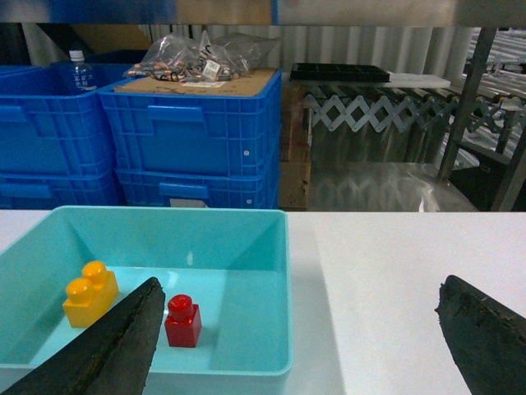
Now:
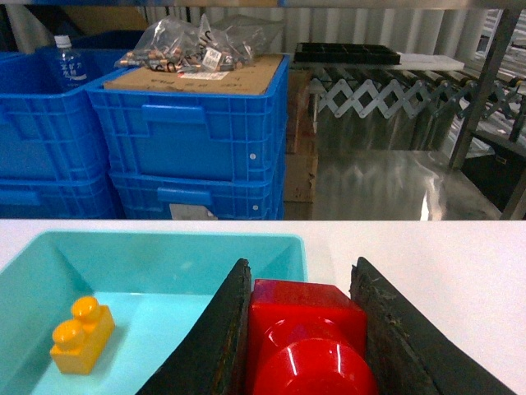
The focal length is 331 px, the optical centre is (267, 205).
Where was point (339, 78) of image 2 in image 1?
[332, 94]
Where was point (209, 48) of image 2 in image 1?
[208, 61]
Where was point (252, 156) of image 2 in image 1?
[246, 153]
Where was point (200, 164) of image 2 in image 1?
[199, 160]
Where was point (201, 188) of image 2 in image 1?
[200, 182]
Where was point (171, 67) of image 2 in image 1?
[174, 76]
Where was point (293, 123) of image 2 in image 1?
[287, 131]
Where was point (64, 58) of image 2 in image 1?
[77, 71]
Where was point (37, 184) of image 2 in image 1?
[50, 178]
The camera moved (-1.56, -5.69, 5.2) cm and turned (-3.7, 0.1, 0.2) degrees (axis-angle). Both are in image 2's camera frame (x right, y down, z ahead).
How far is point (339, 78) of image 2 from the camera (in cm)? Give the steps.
Same point in image 1: (332, 94)
Lens distortion: small
Corrected for the turn = (332, 94) rotated by (3.7, -0.1, -0.2) degrees = (333, 69)
Shift in y = 69 - 78 = -9 px, too small to triangulate
Depth ≈ 139.8 cm
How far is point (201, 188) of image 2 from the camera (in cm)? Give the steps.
Same point in image 1: (200, 182)
Lens distortion: small
Corrected for the turn = (200, 182) rotated by (3.7, -0.1, -0.2) degrees = (199, 161)
Shift in y = 161 - 188 = -27 px
Pixels from centre = 161 - 205 = -44 px
Depth = (focal length · move down - pixels from centre · move ahead) / shift = (331 · (-5.69) - (-44) · 5.2) / (-27) = (-1883.39 - (-228.8)) / (-27) = -1654.59 / (-27) = 61.3 cm
